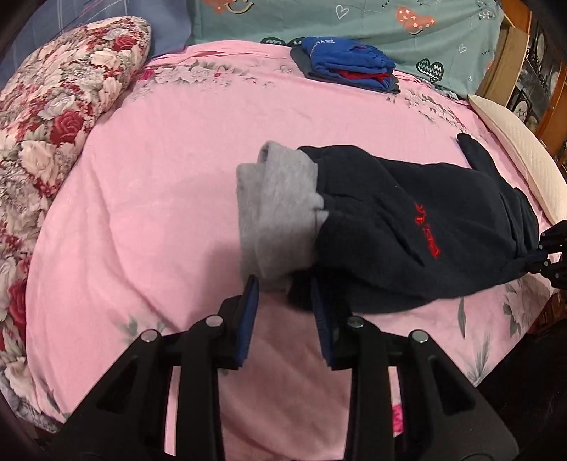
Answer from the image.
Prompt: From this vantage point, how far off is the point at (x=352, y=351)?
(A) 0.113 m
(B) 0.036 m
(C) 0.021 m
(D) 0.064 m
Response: (D) 0.064 m

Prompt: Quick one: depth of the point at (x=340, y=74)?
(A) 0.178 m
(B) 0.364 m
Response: (B) 0.364 m

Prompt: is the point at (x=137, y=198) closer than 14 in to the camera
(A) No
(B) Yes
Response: (B) Yes

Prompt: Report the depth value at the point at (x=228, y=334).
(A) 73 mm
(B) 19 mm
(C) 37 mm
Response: (A) 73 mm

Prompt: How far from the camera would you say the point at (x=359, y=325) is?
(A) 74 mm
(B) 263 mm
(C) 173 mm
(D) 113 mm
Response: (A) 74 mm

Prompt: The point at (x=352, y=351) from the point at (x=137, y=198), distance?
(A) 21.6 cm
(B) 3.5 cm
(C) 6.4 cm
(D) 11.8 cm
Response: (A) 21.6 cm

